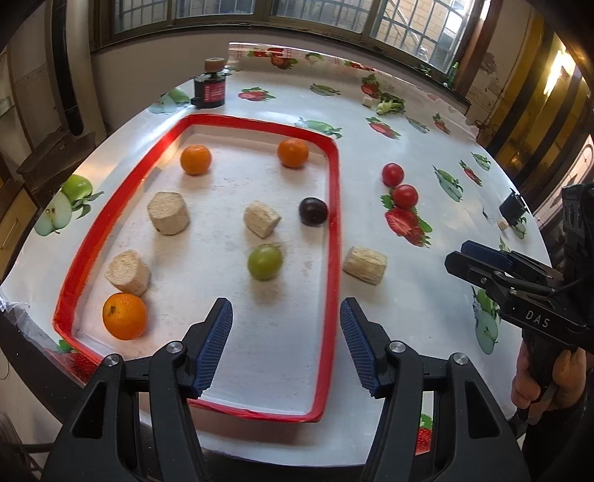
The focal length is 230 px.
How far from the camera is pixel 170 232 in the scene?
0.180 meters

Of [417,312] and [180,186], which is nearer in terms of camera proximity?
[417,312]

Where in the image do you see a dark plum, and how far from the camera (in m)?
[313,210], 0.205 m

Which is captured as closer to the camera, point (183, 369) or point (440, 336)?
point (183, 369)

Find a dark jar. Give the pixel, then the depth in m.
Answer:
(210,87), 0.305 m

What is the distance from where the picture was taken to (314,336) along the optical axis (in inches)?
6.37

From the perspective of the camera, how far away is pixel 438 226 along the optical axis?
0.856 feet

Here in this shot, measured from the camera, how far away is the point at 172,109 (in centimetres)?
31.2

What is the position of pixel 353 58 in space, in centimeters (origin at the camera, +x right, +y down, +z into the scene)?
(38.7, -105.1, 94.5)

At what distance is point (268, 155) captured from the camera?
0.270m

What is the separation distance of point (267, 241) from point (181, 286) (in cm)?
8.3

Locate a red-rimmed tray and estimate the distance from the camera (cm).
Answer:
(336, 208), 20.3 cm

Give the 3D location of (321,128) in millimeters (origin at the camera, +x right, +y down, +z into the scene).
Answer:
(60, -189, 342)

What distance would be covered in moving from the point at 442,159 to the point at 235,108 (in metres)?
0.443

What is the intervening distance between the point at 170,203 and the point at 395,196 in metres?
0.248

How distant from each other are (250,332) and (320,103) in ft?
1.488

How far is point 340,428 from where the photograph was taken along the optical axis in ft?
0.406

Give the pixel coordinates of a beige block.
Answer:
(365, 264)

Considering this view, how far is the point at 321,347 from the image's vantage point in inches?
6.13

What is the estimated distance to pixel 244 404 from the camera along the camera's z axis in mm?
126

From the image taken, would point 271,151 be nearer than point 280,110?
Yes

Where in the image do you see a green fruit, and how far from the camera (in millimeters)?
(264, 261), 166 millimeters
